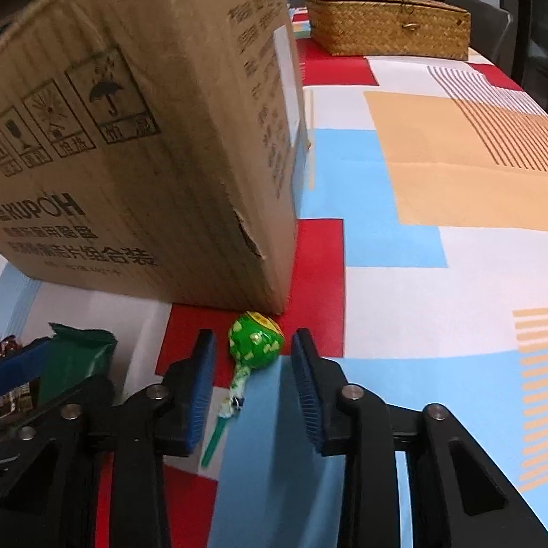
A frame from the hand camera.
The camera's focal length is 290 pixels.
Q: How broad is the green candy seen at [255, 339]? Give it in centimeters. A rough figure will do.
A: It's about 2 cm across.
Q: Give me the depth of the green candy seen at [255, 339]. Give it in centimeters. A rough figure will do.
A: Roughly 12 cm.
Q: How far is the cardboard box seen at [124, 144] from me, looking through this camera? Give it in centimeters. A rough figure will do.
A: Depth: 6 cm.
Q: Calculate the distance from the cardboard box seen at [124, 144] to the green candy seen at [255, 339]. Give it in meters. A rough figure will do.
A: About 0.09 m.
